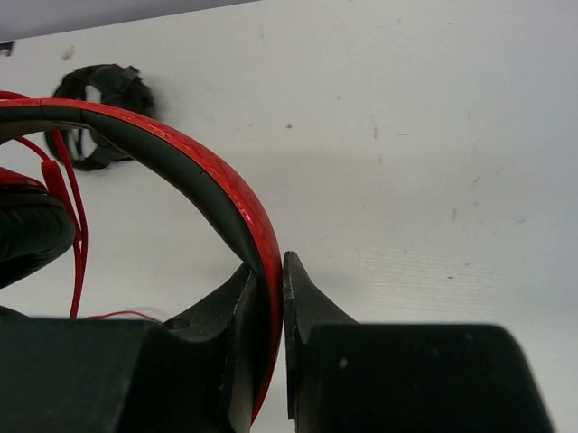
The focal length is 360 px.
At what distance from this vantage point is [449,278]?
36.5 centimetres

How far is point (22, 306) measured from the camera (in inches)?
20.45

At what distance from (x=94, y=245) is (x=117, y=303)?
98 millimetres

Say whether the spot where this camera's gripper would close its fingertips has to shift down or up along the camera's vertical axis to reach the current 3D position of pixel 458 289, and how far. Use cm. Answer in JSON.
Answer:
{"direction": "down", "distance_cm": 5.3}

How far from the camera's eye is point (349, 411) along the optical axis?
31 millimetres

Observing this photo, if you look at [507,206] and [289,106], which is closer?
[507,206]

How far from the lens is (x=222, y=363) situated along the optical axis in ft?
0.212

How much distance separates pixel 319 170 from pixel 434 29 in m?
0.232

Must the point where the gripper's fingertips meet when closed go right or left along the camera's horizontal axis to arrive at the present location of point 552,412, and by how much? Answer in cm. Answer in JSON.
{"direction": "right", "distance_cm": 2.9}

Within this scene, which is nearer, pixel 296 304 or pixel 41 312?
pixel 296 304

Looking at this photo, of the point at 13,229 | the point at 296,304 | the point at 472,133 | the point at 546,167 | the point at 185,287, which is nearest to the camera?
the point at 296,304

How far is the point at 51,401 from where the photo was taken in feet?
0.097

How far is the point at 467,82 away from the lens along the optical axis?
412 millimetres

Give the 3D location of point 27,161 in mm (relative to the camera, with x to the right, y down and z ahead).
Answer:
(-446, -102, 596)

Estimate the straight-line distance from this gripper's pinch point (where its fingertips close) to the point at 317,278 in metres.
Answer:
0.263

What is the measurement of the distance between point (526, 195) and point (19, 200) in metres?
0.419

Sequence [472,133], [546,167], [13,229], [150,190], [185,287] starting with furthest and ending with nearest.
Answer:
[150,190]
[185,287]
[472,133]
[546,167]
[13,229]

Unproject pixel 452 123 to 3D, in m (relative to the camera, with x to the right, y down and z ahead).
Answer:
(0.189, -0.114, 0.405)

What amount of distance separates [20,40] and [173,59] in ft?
1.262

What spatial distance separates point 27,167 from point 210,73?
35.7 centimetres

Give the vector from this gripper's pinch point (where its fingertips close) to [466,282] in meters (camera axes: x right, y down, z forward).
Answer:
(0.188, 0.046, 0.210)

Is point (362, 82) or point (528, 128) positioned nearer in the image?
point (528, 128)

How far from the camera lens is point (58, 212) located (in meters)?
0.148

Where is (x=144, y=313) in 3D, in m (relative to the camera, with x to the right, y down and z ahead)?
(-0.189, 0.119, 0.458)

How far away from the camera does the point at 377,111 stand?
1.430 ft

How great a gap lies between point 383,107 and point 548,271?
0.824ft

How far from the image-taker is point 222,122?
49.8cm
